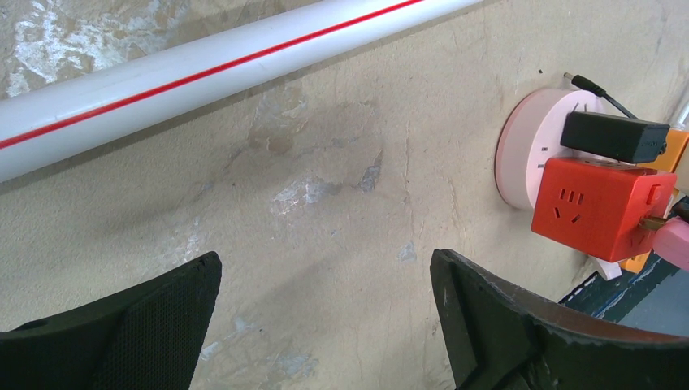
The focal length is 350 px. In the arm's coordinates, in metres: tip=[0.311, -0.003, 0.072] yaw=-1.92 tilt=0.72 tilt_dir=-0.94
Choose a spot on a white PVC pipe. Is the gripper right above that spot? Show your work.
White PVC pipe: pixel (77, 114)
Where the gripper would land: (286, 213)
Offset right in the picture ≈ -0.085 m
Offset up in the picture ≈ 0.058 m
Picture right, in the arm's axes = (cos(yaw), sin(yaw)) = (cos(-1.92), sin(-1.92)) = (-0.342, -0.940)
Picture up, in the arm's axes = (-sin(yaw), cos(yaw)) = (0.940, -0.342)
Move = offset right × picture right + offset up × picture up = -0.085 × (-0.342, -0.940) + 0.058 × (0.940, -0.342) = (0.084, 0.060) m
New position = tip + move = (0.311, -0.003) + (0.084, 0.060) = (0.395, 0.057) m
Distance to move = √(0.084² + 0.060²) = 0.103 m
Lined up (within 0.02 m)? 0.103 ≥ 0.02, so no
